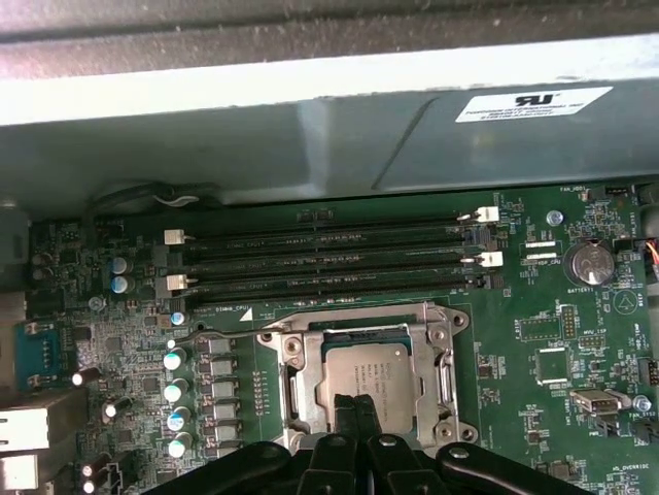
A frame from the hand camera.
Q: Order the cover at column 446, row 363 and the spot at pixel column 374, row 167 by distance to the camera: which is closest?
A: The spot at pixel column 374, row 167 is closer to the camera.
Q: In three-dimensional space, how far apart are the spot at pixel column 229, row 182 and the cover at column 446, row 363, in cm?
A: Straight line: 12.9 cm.
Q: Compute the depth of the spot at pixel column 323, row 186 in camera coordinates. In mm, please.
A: Its depth is about 175 mm.
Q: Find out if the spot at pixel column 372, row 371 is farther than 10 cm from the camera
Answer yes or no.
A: Yes.
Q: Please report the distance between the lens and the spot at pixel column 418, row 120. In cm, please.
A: Depth: 9.9 cm.
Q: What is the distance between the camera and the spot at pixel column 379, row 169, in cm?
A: Somewhere near 14.6 cm.
